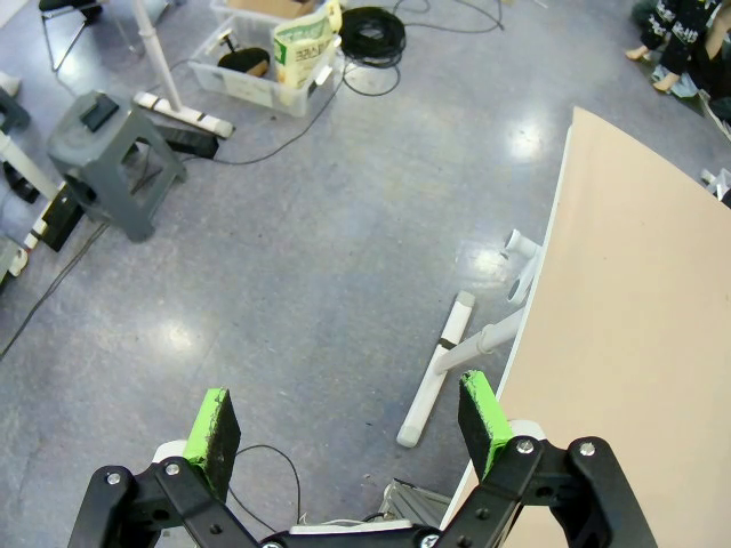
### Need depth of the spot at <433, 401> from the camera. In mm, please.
Estimated at 1219 millimeters.

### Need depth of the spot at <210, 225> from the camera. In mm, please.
Estimated at 1402 millimeters.

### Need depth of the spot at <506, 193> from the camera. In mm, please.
Estimated at 1496 millimeters.

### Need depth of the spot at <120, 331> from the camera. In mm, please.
Estimated at 1270 millimeters.

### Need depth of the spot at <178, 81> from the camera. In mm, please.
Estimated at 1630 millimeters.

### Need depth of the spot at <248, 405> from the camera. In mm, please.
Estimated at 1219 millimeters.

